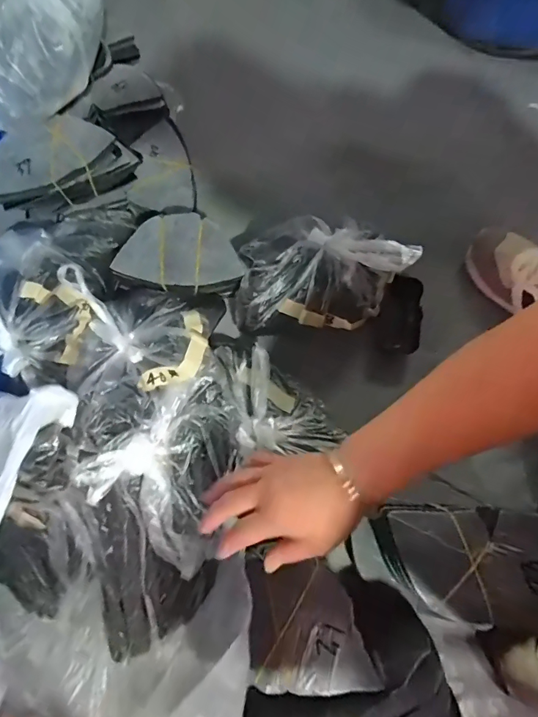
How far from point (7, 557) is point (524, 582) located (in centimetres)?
50.7

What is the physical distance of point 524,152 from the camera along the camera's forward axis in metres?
0.680

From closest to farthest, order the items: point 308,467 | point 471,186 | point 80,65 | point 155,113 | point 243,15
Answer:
point 308,467
point 80,65
point 155,113
point 471,186
point 243,15

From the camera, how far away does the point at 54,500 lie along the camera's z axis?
446 mm

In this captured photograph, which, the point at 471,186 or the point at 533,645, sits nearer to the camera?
the point at 533,645

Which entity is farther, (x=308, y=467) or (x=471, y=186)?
(x=471, y=186)

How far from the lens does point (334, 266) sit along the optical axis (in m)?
0.493

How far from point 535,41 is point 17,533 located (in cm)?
96.4

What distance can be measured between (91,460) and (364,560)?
0.316m

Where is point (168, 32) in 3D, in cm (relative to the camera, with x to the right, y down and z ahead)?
(-25.1, -81.5, 93.8)

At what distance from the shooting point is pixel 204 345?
18.45 inches

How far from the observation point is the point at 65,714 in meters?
0.450

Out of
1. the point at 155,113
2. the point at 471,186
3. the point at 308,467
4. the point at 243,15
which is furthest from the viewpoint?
the point at 243,15

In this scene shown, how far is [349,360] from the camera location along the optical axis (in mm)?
586

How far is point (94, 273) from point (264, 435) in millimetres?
281

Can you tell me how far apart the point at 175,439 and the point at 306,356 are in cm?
19.7

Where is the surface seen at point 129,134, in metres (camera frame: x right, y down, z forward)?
(-0.213, -0.342, 0.584)

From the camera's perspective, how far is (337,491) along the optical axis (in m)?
0.362

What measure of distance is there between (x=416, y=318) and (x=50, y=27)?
554 millimetres

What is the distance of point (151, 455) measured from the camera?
47.0cm

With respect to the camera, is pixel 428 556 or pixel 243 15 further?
pixel 243 15

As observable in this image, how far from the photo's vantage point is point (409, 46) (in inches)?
27.40

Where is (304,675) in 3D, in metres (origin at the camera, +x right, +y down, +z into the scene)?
(0.027, 0.276, 0.421)
